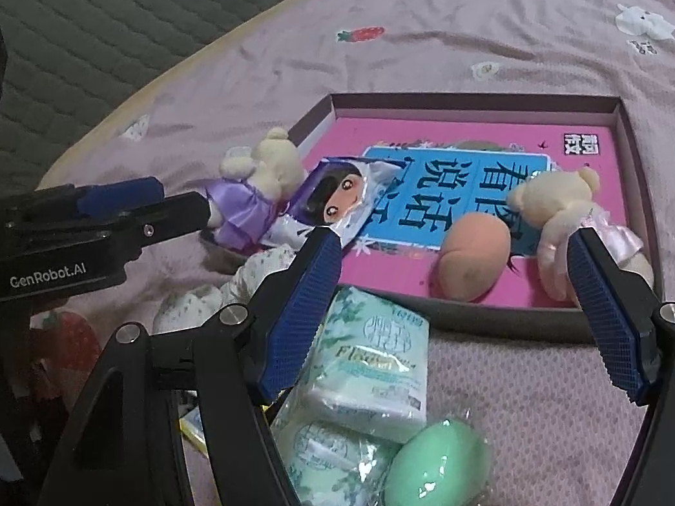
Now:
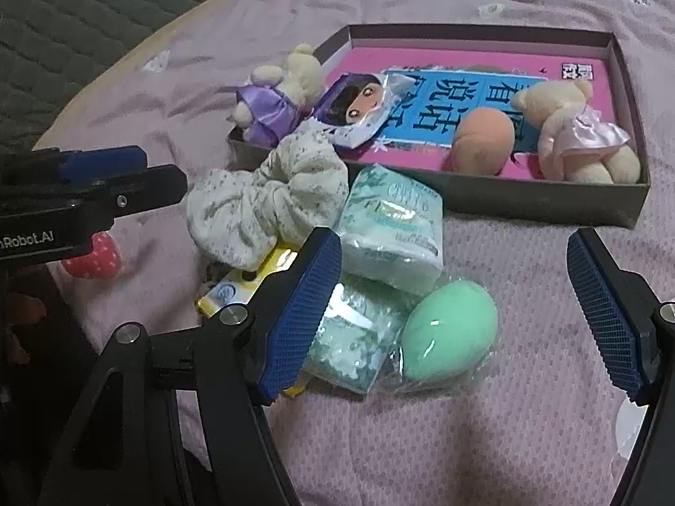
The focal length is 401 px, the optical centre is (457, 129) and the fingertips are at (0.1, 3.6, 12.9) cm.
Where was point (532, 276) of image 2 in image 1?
[529, 404]
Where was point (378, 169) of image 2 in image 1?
[355, 295]
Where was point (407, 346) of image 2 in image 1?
[390, 498]
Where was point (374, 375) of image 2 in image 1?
out of view
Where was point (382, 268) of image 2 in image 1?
[359, 421]
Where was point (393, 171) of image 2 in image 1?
[372, 296]
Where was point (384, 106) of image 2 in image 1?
[364, 201]
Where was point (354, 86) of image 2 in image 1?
[332, 176]
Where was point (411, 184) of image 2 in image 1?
[392, 314]
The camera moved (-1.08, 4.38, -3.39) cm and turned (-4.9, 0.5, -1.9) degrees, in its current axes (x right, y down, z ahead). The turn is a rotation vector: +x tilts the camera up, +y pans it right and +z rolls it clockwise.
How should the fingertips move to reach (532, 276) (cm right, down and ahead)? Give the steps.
Match in image 1: (529, 404)
Lens distortion: too large to triangulate
Depth by eye ≈ 21.0 cm
Right of the camera ≈ 4.2 cm
Down from the camera ≈ 8.2 cm
From the fingertips = (right, down, depth) − fingertips = (4.2, 8.2, 21.0) − (0.1, 3.6, 12.9) = (4.1, 4.6, 8.1) cm
Between the fingers? no
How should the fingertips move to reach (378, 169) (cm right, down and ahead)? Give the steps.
Match in image 1: (355, 295)
Lens distortion: too large to triangulate
Depth by eye ≈ 22.5 cm
Right of the camera = (x − centre x) × depth / focal length = (378 − 457) × 22.5 / 401 = -4.4 cm
Down from the camera = (y − centre y) × depth / focal length = (169 − 129) × 22.5 / 401 = 2.2 cm
From the fingertips = (right, down, depth) − fingertips = (-4.4, 2.2, 22.5) − (0.1, 3.6, 12.9) = (-4.5, -1.4, 9.6) cm
Between the fingers? no
